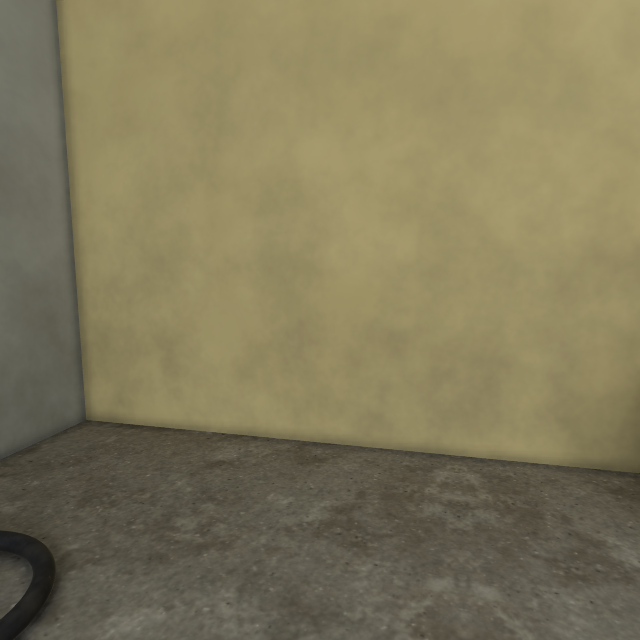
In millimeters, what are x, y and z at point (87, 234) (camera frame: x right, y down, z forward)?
(-675, -248, 1403)

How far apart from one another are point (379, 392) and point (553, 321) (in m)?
0.448

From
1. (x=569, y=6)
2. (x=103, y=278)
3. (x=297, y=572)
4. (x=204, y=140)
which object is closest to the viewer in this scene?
(x=297, y=572)

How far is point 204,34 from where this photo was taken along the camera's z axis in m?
1.238

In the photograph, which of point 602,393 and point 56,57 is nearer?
point 602,393

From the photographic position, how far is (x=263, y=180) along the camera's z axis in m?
1.250

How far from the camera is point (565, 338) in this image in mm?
1119

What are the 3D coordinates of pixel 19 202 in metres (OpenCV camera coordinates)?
(-0.769, -0.301, 1.236)

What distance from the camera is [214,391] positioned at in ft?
4.484

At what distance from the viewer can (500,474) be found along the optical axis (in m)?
1.113

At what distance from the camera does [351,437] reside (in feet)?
4.206

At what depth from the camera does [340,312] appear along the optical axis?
1.245 meters

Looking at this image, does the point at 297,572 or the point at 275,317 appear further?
the point at 275,317

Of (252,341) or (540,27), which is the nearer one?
(540,27)

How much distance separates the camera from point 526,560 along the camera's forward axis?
0.801 meters

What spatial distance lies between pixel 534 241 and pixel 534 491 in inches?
21.77

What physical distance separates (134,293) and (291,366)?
0.508 metres

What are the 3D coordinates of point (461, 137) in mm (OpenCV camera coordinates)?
(327, -422, 1118)

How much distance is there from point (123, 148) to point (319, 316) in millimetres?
720

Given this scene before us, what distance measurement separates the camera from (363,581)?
751 millimetres

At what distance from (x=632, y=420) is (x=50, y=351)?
1494mm

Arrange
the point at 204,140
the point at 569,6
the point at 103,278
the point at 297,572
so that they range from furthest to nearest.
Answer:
the point at 103,278 → the point at 204,140 → the point at 569,6 → the point at 297,572

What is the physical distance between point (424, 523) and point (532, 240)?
0.667 metres
